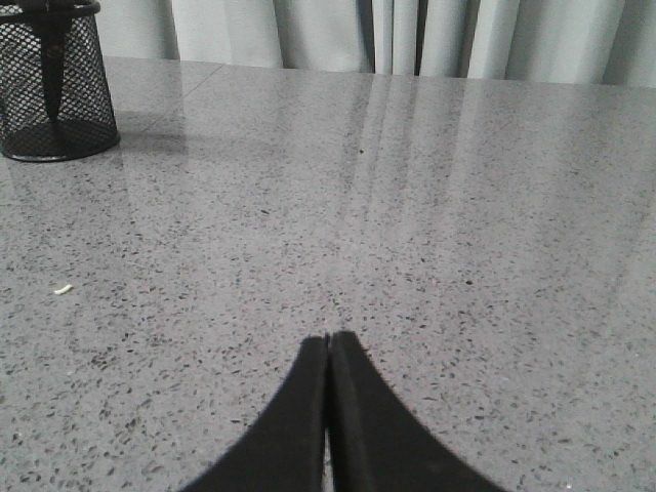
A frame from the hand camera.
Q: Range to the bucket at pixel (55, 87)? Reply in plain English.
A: The depth is 33.8 cm.
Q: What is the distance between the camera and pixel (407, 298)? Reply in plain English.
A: 23.8 cm.
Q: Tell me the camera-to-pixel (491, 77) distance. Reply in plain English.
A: Pixel (491, 77) sits about 62.6 cm away.
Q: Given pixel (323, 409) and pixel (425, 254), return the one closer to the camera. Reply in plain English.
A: Pixel (323, 409) is closest.
